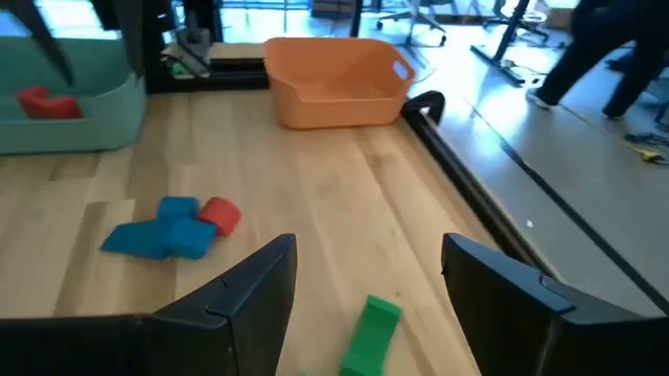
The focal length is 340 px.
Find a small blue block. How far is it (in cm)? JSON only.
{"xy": [191, 235], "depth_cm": 30.1}
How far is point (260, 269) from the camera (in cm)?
7.9
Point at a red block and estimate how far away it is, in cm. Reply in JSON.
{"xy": [220, 213], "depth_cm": 32.3}
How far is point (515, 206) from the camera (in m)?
1.720
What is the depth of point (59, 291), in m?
0.270
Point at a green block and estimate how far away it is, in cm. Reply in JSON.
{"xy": [363, 360], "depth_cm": 23.9}
